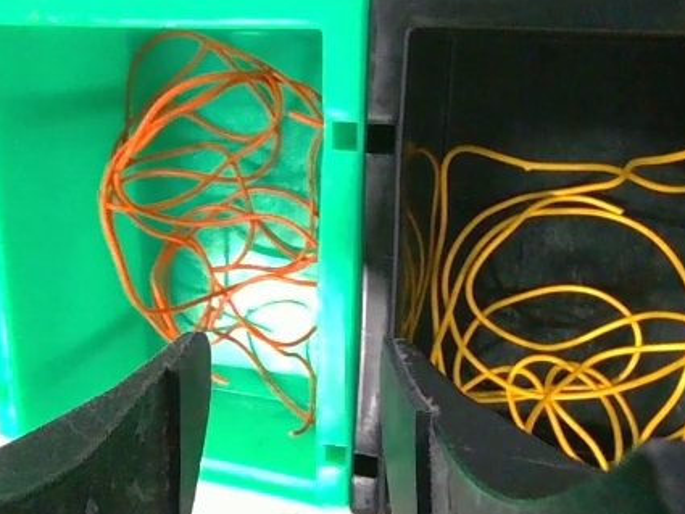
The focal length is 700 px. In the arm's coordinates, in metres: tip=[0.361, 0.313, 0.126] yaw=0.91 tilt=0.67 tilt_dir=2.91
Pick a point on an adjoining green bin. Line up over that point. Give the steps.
Adjoining green bin: at (45, 42)
Going straight down, the gripper lands at: (343, 302)
Gap right in the picture ≈ -0.102 m
Gap up in the picture ≈ 0.066 m
Picture right, in the arm's axes = (cos(yaw), sin(yaw)) = (cos(0.91), sin(0.91)) = (0.614, 0.790)
Picture up, in the arm's axes = (-sin(yaw), cos(yaw)) = (-0.790, 0.614)
Move = gap right × picture right + gap up × picture up = -0.102 × (0.614, 0.790) + 0.066 × (-0.790, 0.614) = (-0.115, -0.040) m
Target = tip + move = (0.361, 0.313) + (-0.115, -0.040) = (0.246, 0.273) m
Distance to move = √((-0.115)² + (-0.040)²) = 0.122 m
Lined up to begin with (within 0.02 m)? 0.122 ≥ 0.02, so no
